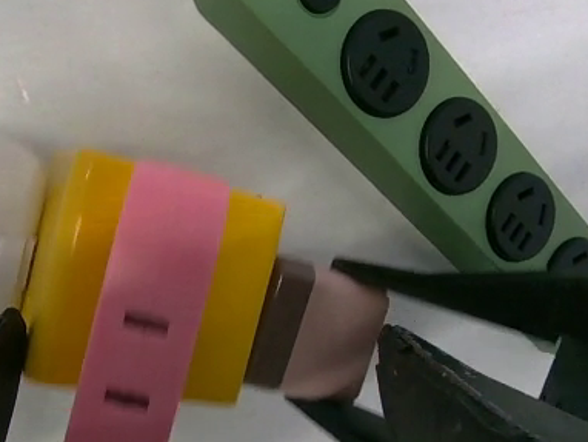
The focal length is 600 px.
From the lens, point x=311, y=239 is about 9.7 in away.
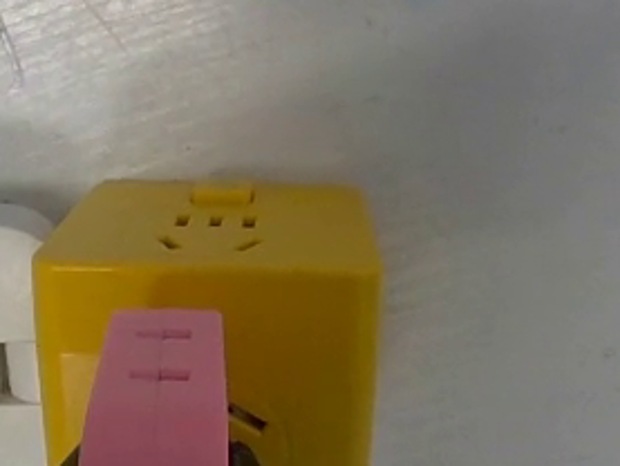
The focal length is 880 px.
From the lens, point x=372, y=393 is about 5.9 in away.
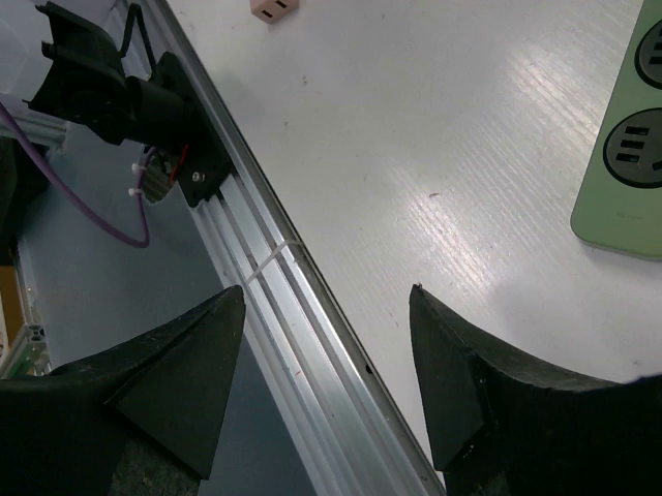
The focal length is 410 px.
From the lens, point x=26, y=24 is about 12.0 in away.
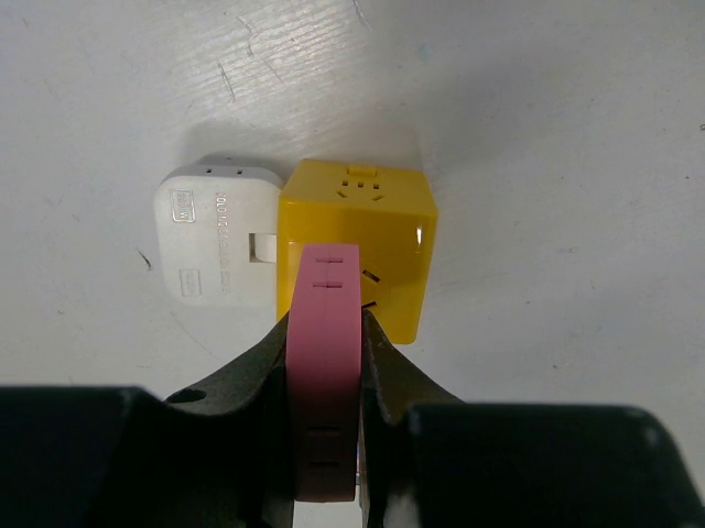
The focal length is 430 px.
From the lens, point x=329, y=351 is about 3.7 in away.
